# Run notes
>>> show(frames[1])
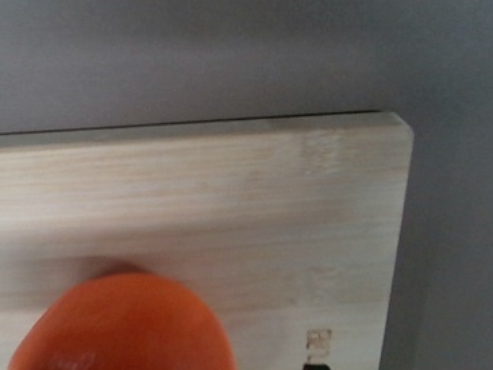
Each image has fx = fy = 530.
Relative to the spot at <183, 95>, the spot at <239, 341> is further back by 3.3 centimeters.
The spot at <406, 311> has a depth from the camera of 23.5 centimeters.
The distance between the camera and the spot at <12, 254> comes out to 17.9 centimeters.
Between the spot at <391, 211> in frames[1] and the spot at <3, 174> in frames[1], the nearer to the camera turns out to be the spot at <3, 174> in frames[1].
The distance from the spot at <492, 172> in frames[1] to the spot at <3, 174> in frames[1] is 18.0 centimeters.
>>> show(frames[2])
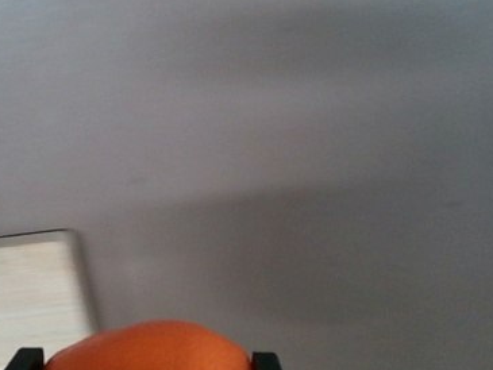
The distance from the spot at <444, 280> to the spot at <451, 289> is 0.8 centimeters.
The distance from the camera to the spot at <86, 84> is 25.3 centimeters.
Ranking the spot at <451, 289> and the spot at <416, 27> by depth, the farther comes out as the spot at <451, 289>.
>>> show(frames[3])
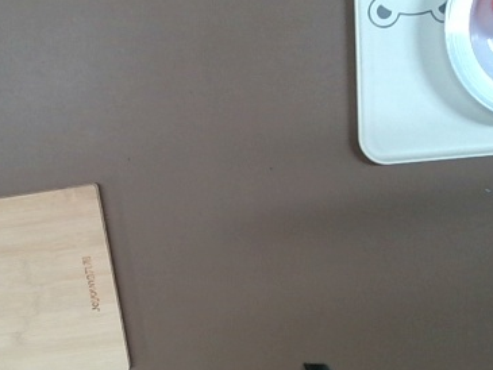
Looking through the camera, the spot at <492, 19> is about 62.6 centimeters away.
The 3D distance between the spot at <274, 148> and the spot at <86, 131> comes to 22.1 centimeters.
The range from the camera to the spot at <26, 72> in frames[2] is 24.7 centimeters.
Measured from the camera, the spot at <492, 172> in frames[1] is 21.2 centimeters away.
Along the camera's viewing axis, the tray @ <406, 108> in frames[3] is 63.4 centimeters out.
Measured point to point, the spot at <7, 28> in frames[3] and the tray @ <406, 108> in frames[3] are 46.5 centimeters apart.
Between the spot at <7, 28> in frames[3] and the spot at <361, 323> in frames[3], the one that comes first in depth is the spot at <7, 28> in frames[3].
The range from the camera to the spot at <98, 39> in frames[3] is 58.0 centimeters.
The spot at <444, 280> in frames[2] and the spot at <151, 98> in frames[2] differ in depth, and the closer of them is the spot at <151, 98> in frames[2].
